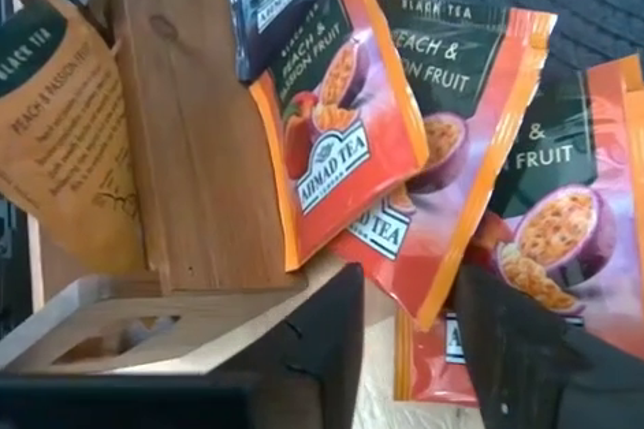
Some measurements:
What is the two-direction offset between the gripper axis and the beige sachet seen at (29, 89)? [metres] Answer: You'd move 0.088 metres to the left and 0.048 metres up.
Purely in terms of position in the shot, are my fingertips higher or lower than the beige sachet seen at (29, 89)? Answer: The fingertips are lower in the shot.
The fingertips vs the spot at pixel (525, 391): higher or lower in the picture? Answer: The fingertips are higher in the picture.
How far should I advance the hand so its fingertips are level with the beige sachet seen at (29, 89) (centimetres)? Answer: Around 0.6 centimetres to go.
